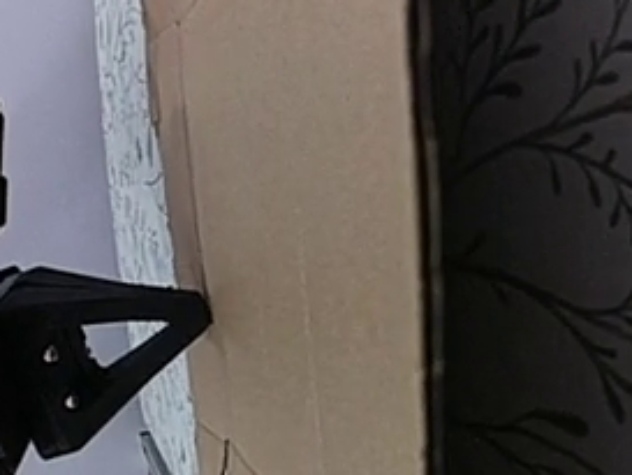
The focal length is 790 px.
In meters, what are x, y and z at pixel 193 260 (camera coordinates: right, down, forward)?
(-0.052, 0.010, 0.334)

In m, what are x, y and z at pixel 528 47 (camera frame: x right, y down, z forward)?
(0.028, -0.026, 0.100)

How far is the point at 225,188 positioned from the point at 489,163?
151 mm

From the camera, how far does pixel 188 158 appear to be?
311 millimetres

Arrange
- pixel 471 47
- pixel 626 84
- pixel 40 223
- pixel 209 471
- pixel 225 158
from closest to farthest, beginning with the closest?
pixel 626 84, pixel 471 47, pixel 225 158, pixel 209 471, pixel 40 223

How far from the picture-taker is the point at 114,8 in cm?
52.8

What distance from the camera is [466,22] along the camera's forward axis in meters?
0.115

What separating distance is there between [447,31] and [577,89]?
33 millimetres

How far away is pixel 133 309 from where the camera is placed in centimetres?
30.7

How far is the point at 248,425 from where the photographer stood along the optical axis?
273 mm

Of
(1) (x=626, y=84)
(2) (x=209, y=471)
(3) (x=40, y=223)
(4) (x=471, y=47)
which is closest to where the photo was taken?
(1) (x=626, y=84)

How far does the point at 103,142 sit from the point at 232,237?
512mm

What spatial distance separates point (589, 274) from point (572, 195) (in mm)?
10

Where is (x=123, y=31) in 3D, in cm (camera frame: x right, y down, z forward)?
(-12.5, -13.2, 48.9)

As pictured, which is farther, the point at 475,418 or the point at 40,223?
the point at 40,223

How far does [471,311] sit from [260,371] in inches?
5.09

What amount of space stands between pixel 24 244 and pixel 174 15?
463 mm

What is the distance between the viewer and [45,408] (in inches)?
11.70

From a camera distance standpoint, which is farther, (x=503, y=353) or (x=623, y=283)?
(x=503, y=353)

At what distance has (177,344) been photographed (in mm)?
313

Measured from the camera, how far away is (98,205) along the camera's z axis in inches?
28.95

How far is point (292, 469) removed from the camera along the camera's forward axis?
0.224 m

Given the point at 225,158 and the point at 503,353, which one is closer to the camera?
the point at 503,353
